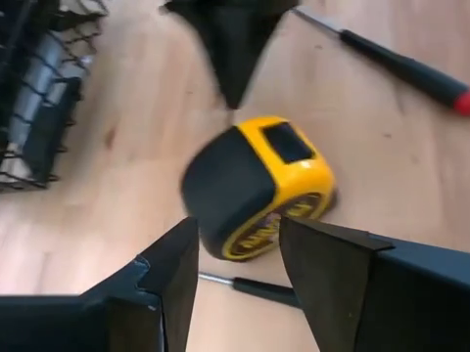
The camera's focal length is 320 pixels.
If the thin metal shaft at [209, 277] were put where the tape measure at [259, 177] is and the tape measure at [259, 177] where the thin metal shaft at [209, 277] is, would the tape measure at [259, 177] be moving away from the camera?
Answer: yes
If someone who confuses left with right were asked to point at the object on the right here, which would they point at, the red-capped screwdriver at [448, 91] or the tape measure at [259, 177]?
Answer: the tape measure
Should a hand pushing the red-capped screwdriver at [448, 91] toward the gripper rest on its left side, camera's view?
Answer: no
